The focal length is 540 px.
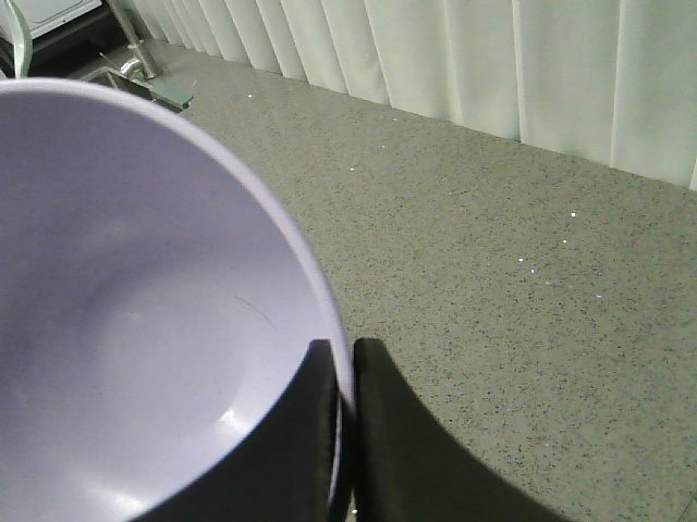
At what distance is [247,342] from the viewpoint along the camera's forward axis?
0.166 m

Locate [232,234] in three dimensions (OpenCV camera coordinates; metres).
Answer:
(-0.033, -0.003, 0.152)

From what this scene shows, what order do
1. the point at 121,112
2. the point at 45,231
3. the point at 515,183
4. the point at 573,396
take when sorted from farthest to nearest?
1. the point at 515,183
2. the point at 573,396
3. the point at 45,231
4. the point at 121,112

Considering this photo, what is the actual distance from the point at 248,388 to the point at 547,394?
41.0 centimetres

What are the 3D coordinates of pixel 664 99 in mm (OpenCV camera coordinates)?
(351, -160, 602)

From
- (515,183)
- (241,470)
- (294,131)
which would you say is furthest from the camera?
(294,131)

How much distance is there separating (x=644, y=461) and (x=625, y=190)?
13.60 inches

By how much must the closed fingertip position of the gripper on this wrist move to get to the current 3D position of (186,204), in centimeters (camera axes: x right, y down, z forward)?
(-4.4, -4.1, 2.8)

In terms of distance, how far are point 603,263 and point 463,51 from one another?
36.3 cm

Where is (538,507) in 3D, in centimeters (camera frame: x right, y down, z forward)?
(2.2, 3.0, 6.2)

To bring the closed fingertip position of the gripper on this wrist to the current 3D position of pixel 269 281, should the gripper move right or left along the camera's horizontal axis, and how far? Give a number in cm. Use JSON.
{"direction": "left", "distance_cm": 2.3}

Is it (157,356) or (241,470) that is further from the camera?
(157,356)

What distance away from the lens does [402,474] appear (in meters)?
0.068

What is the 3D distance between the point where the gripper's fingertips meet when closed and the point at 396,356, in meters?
0.471

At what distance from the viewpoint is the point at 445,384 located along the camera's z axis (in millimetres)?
538

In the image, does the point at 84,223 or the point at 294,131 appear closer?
the point at 84,223

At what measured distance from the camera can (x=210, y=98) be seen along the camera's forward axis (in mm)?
1236

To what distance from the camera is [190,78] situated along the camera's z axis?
1365 millimetres

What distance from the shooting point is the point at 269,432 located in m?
0.079

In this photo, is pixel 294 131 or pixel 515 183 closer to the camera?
pixel 515 183

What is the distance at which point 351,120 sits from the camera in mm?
986

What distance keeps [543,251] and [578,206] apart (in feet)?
0.290

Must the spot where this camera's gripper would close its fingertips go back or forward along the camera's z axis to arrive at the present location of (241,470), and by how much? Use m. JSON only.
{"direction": "back", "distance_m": 0.051}

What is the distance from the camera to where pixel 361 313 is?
2.088 ft

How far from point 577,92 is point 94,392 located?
2.223 feet

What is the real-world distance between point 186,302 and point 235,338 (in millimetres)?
19

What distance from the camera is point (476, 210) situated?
71.3 centimetres
